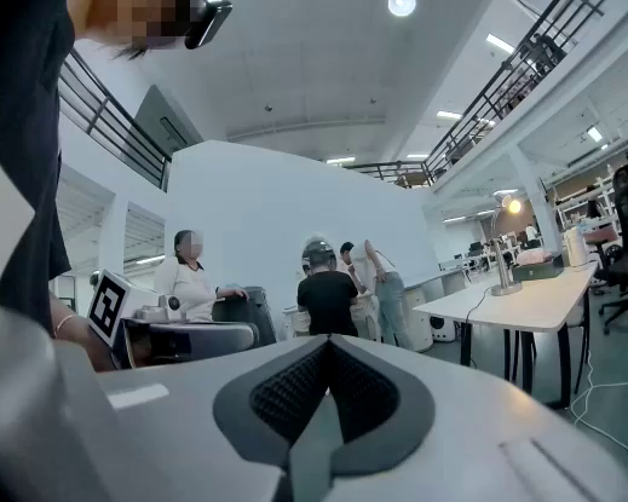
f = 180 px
Prompt: the depth at the point at 238,270? A rough figure will do.
Response: I'd say 2.1 meters.

Prompt: Camera-to-point at 363,88 range? A rough figure will do.
Response: Approximately 3.8 meters.

Prompt: For the log: distance between the point at 445,150 and the point at 445,195? A rough figure will do.
Response: roughly 1.2 meters

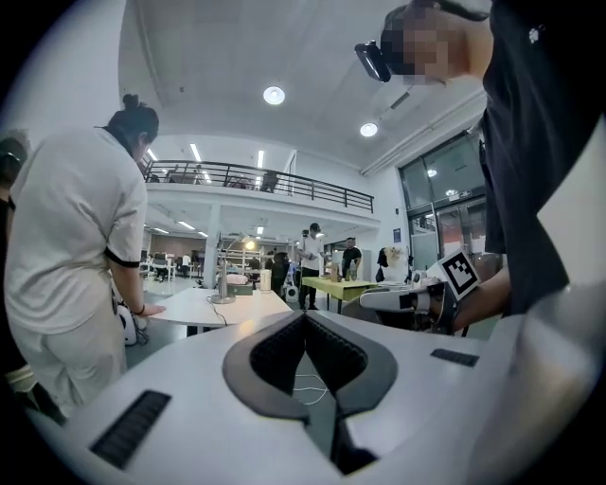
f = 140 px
Prompt: the depth at the point at 371,193? A rough figure will do.
Response: I'd say 5.0 meters.

Prompt: Camera-to-point at 379,218 range? A rough figure will do.
Response: Approximately 4.6 meters.

Prompt: For the log: distance between the point at 371,193 and the point at 379,218? A rough figure will do.
Response: roughly 1.1 meters

